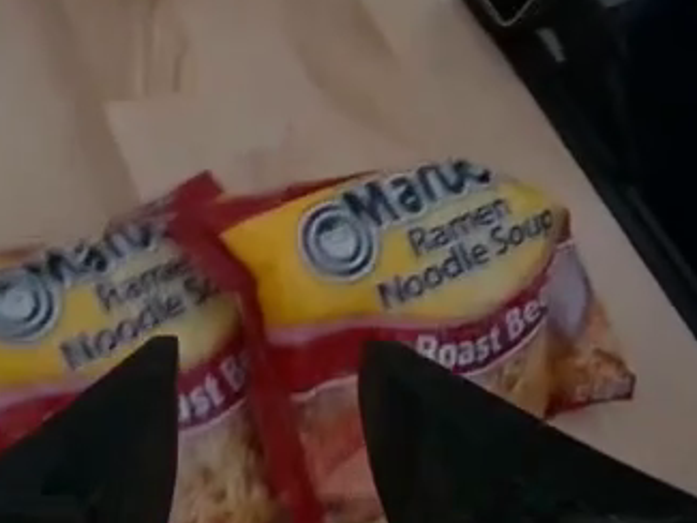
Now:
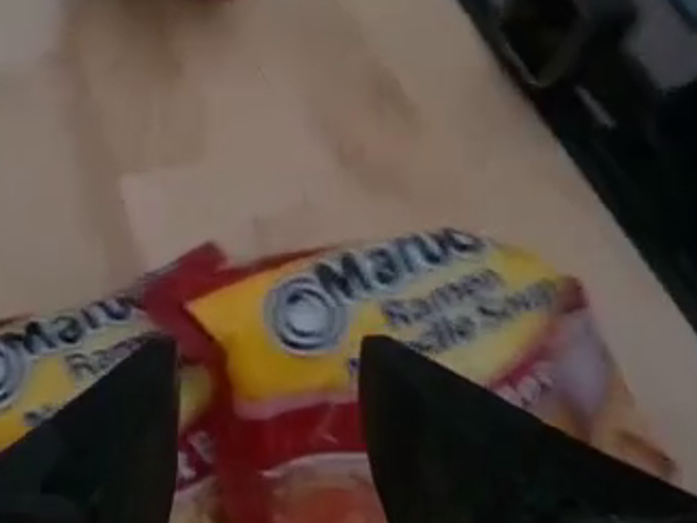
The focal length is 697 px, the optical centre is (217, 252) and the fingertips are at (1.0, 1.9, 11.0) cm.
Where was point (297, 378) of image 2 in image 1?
[328, 303]
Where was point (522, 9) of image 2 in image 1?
out of view
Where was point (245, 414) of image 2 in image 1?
[276, 341]
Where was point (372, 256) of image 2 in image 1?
[395, 185]
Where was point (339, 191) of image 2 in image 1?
[330, 123]
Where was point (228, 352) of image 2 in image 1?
[259, 280]
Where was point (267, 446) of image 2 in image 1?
[298, 371]
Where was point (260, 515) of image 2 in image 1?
[290, 438]
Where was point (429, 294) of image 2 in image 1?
[449, 222]
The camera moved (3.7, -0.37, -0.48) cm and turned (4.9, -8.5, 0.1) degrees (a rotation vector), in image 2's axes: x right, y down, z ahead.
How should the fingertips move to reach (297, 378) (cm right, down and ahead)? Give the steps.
Same point in image 1: (328, 303)
Lens distortion: small
With the camera's turn undone = (328, 303) rotated by (-4.9, 8.5, -0.1) degrees = (439, 366)
Parallax in x = 439 - 297 = 142 px
Pixels from centre = 439 - 217 = 222 px
Depth = (focal length * move right - pixels from centre * move ahead) / parallax = (697 * 3.7 - 222 * (-0.48)) / 142 = (2578.9 - (-106.56)) / 142 = 2685.46 / 142 = 18.9 cm
Right of the camera = (x - centre x) * depth / focal length = (297 - 217) * 18.9 / 697 = 2.2 cm
Down from the camera = (y - centre y) * depth / focal length = (378 - 252) * 18.9 / 697 = 3.4 cm
Offset = (right, down, depth) - fingertips = (2.2, 3.4, 18.9) - (1.0, 1.9, 11.0) = (1.2, 1.5, 7.9) cm
Between the fingers? no
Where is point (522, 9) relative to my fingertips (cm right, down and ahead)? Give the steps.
Same point in image 1: out of view, so can't triangulate
Estimated depth ≈ 30.8 cm
Right of the camera ≈ 13.6 cm
Down from the camera ≈ -10.9 cm
Offset = (right, down, depth) - fingertips = (13.6, -10.9, 30.8) - (1.0, 1.9, 11.0) = (12.6, -12.8, 19.8) cm
Between the fingers? no
